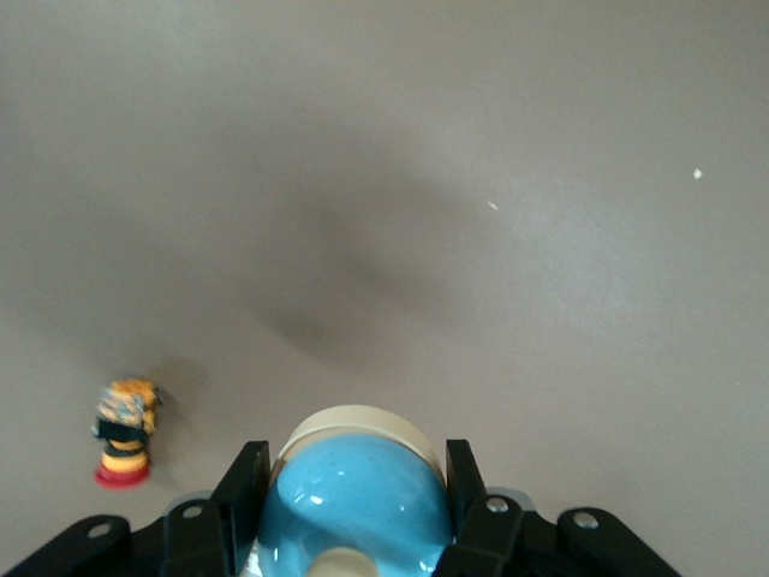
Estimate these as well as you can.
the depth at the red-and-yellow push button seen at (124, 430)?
34.4 centimetres.
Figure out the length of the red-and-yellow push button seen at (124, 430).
8.1 centimetres.
